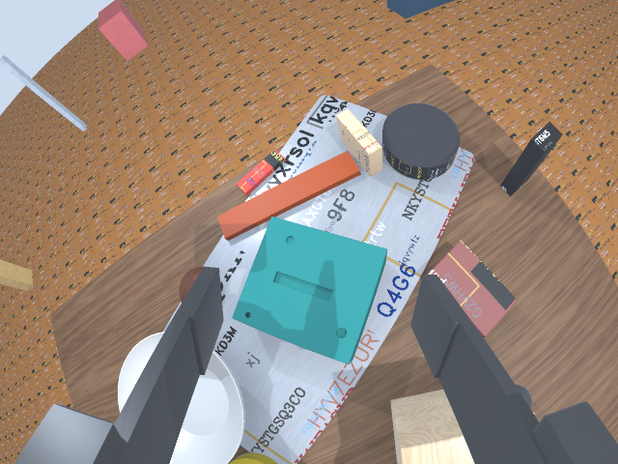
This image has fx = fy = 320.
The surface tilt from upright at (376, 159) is 0°.
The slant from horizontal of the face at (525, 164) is 90°.
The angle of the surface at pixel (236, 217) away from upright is 90°.
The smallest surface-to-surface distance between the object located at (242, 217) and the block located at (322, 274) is 0.9 inches.
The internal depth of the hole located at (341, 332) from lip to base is 0.2 inches.
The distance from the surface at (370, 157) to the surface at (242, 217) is 6.0 inches.
